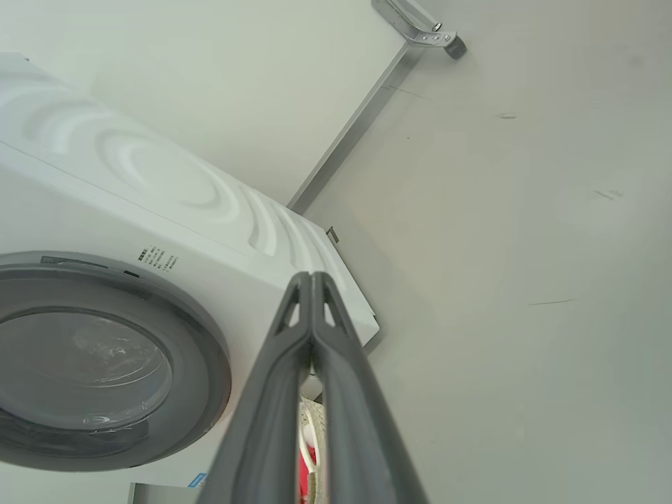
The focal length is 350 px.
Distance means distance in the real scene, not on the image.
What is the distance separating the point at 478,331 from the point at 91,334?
651mm

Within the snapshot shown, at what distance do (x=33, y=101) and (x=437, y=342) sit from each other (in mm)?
796

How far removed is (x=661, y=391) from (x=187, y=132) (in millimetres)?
1126

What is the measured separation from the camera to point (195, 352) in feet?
1.707

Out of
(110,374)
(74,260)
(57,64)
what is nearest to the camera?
(74,260)

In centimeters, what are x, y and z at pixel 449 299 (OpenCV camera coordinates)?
(20.1, 8.6, 63.2)

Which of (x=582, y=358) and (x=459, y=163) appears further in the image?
(x=459, y=163)

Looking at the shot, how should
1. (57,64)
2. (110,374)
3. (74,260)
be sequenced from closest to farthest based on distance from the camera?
(74,260), (110,374), (57,64)

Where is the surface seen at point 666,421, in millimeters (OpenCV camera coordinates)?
(338, 173, 353)

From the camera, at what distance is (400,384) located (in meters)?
0.628

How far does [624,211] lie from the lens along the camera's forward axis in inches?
18.89

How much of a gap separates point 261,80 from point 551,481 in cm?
107.6

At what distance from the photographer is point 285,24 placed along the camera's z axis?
3.110 ft

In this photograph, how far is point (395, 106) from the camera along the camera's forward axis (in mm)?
1117

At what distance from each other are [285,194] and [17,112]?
793mm

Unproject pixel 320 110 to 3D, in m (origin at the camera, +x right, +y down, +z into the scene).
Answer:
(-0.052, -0.436, 1.095)

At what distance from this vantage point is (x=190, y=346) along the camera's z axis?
0.514 metres

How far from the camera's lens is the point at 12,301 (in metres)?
0.402

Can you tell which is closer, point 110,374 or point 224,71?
point 110,374

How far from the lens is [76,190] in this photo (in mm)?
411

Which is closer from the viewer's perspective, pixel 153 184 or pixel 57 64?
pixel 153 184

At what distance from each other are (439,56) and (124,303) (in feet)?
3.392

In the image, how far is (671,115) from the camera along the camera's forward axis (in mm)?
484
